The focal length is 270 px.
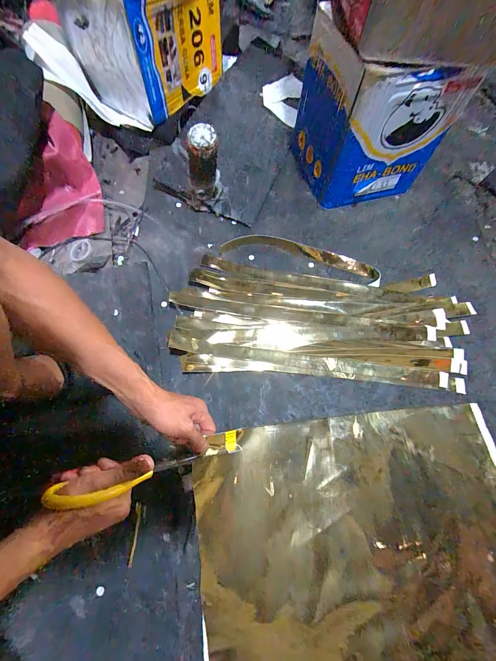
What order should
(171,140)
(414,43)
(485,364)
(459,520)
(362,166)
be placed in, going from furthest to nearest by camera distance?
(171,140) → (362,166) → (485,364) → (459,520) → (414,43)

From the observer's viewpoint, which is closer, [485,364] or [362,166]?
[485,364]

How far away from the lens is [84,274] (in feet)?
1.762

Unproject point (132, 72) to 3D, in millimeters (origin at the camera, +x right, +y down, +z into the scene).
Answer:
(-255, -569, 603)

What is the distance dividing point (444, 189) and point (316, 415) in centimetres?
63.7

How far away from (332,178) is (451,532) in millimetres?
686

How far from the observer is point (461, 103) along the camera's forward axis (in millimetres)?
476

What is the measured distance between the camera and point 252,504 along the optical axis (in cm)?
42.9

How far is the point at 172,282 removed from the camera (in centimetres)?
56.4

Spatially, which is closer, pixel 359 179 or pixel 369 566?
pixel 369 566

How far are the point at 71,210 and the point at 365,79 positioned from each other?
62.6cm

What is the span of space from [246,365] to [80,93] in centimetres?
70.9

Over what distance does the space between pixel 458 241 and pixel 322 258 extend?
328mm

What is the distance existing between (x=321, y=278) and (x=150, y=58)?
579 mm

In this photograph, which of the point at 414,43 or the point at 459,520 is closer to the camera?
the point at 414,43

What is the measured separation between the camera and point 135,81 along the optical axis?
0.618m

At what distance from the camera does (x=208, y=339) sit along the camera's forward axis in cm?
51.0

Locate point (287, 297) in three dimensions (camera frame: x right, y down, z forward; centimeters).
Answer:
(8.0, -6.6, 55.5)

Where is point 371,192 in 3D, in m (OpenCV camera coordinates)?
(0.281, -0.314, 0.625)

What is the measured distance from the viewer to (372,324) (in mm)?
534

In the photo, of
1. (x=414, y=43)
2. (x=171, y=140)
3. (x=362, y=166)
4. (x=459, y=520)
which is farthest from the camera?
(x=171, y=140)

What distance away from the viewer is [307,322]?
1.766ft

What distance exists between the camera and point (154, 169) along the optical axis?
2.151ft
